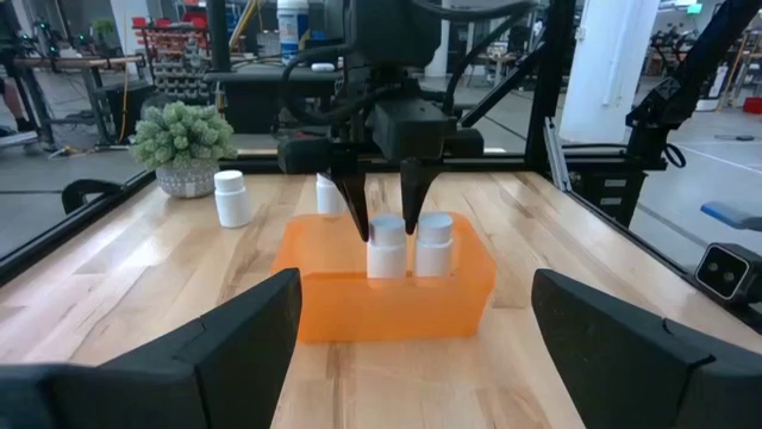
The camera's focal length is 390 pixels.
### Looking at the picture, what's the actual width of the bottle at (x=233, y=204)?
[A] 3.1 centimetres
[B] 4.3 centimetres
[B] 4.3 centimetres

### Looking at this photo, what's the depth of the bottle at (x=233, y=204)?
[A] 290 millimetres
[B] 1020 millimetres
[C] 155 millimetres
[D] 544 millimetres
[D] 544 millimetres

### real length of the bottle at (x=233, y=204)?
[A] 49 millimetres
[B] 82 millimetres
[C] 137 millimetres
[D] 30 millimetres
[B] 82 millimetres

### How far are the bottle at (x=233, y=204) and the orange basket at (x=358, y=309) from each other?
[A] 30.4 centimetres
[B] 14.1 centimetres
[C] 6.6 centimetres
[A] 30.4 centimetres

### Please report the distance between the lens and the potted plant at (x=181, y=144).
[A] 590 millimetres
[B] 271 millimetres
[A] 590 millimetres

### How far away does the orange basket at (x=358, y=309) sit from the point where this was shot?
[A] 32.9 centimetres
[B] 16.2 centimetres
[A] 32.9 centimetres

